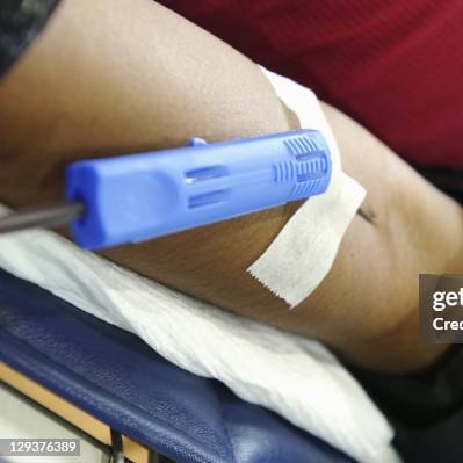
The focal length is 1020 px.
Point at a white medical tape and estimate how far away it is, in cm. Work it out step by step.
Location: (312, 218)
Edges: (296, 304), (315, 95)
Apparent span = √((315 − 296)² + (304 − 95)²) = 210 px
True span ≈ 6.9 cm
Depth = focal length × true span / apparent span = 1020 × 6.9 / 210 = 33.5 cm
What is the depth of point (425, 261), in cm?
39.6
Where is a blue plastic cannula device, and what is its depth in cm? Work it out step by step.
Location: (193, 186)
Edges: (67, 200), (330, 158)
Apparent span = √((330 − 67)² + (200 − 158)²) = 266 px
True span ≈ 7.0 cm
Depth = focal length × true span / apparent span = 1020 × 7.0 / 266 = 26.8 cm
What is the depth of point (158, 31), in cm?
29.7
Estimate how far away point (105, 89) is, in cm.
27.9
